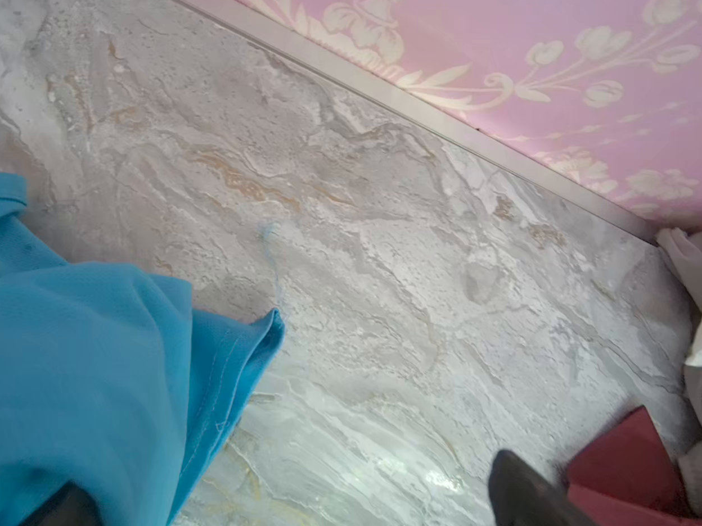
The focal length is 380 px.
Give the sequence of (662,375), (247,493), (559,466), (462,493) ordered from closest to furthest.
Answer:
(247,493) < (462,493) < (559,466) < (662,375)

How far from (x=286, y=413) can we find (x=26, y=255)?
0.525 ft

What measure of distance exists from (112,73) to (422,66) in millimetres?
218

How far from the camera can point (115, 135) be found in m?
0.210

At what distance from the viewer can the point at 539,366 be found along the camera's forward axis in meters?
0.303

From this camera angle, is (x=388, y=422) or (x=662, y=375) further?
(x=662, y=375)

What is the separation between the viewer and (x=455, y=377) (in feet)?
0.897

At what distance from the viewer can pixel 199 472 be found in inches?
7.24

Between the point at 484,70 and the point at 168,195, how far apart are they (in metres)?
0.237

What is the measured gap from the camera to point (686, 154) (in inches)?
12.48

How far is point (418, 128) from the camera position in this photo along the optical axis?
29.9 centimetres

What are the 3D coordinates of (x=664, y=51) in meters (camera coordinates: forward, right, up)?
(0.248, 0.184, 0.118)

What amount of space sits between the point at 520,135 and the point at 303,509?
12.29 inches

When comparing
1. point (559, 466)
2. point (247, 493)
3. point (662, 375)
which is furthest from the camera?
point (662, 375)

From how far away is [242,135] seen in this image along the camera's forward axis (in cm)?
24.2

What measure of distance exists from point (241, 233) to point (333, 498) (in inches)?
6.25

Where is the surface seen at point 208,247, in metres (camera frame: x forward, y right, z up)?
(0.222, -0.088, 0.009)

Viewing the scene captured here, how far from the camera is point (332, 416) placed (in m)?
0.235

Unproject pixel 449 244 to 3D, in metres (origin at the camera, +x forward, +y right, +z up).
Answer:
(0.291, 0.070, 0.013)

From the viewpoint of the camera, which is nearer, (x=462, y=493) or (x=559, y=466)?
(x=462, y=493)

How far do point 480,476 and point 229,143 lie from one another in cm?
26.6

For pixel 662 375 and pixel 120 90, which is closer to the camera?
pixel 120 90

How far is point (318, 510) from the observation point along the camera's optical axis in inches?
8.76
